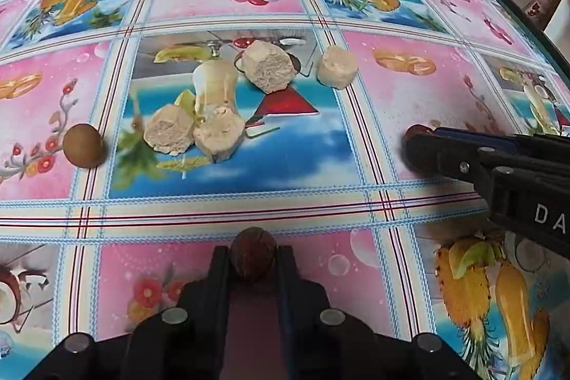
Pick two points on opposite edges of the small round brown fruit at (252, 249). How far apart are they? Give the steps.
True size ≈ 2.1 cm
Opposite edges: (246, 280), (257, 226)
Size in pixels = √((257 - 246)² + (280 - 226)²) = 55 px
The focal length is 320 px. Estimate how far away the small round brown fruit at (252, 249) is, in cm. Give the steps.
Depth = focal length × true size / size in pixels = 320 × 2.1 / 55 = 12.2 cm
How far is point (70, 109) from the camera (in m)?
0.17
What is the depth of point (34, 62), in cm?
19.6
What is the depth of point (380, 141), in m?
0.16
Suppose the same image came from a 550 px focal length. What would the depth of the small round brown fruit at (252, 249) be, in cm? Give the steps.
Depth = focal length × true size / size in pixels = 550 × 2.1 / 55 = 21.0 cm
